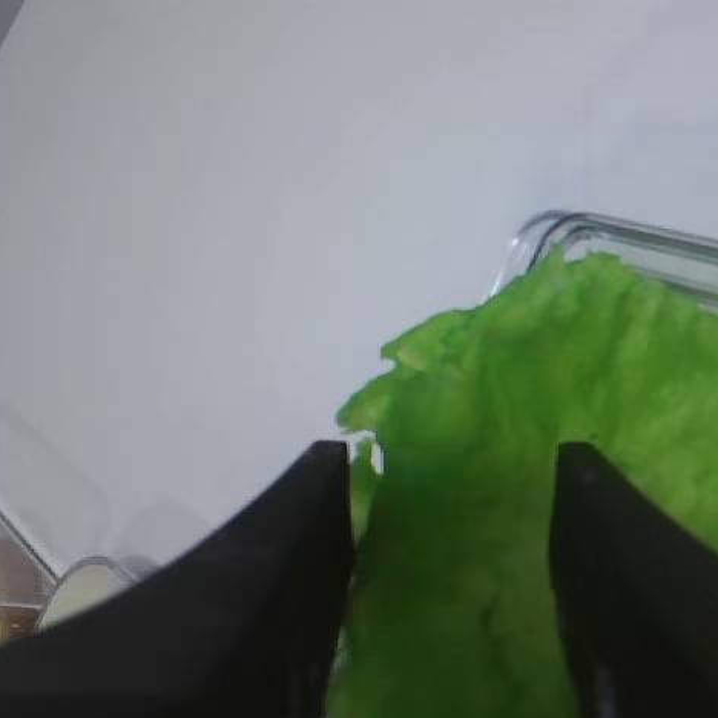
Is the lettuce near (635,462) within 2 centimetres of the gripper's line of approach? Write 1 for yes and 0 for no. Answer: 0
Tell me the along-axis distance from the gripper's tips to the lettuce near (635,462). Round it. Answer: Still 0.03 metres.
